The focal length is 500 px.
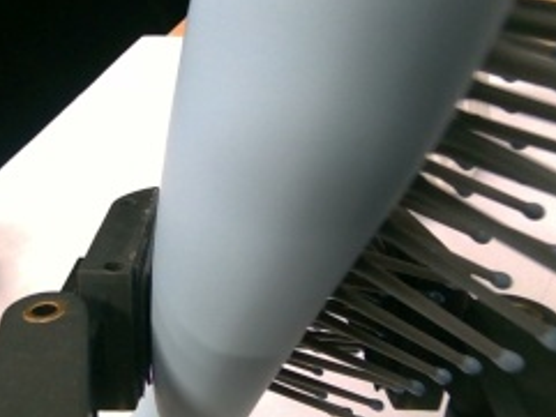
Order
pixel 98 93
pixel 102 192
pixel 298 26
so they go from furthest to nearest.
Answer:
pixel 98 93 > pixel 102 192 > pixel 298 26

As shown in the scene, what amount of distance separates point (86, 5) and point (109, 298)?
1329mm

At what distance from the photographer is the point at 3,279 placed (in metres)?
0.386

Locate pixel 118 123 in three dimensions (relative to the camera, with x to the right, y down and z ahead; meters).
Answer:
(-0.162, -0.087, 0.495)

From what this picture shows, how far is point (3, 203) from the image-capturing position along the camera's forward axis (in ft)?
1.536

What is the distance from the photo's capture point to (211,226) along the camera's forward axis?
0.199 ft

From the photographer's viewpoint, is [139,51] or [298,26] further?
[139,51]

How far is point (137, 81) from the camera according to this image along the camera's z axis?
21.46 inches

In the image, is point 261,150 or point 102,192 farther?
point 102,192

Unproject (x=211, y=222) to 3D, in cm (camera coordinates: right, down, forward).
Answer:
(-0.8, 0.2, 6.0)

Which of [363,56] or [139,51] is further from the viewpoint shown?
[139,51]

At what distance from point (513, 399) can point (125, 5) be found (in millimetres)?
1441

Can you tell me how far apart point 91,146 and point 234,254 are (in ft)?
1.525

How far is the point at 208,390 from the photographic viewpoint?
0.080 metres

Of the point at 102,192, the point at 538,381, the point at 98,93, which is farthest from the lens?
the point at 98,93

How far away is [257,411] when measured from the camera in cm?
24.4

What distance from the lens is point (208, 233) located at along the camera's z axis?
61mm

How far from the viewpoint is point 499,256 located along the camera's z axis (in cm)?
26.0

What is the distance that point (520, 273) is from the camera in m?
0.251

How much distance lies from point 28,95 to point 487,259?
114.9 centimetres

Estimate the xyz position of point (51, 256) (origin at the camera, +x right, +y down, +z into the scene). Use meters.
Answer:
(-0.182, 0.039, 0.383)

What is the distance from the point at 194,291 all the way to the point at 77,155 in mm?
460
